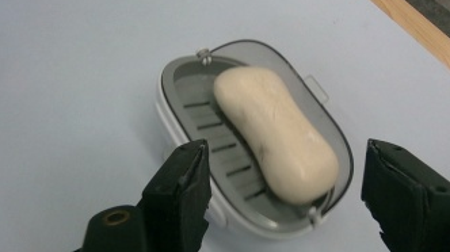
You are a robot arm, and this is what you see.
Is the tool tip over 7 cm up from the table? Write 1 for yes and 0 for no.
1
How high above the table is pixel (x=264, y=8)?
It's 0.0 cm up.
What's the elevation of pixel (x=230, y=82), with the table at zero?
It's 5.7 cm up.
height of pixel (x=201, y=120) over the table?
Its height is 4.5 cm.
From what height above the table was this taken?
It's 20.2 cm up.
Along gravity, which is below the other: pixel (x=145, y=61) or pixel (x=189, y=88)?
It's pixel (x=145, y=61).
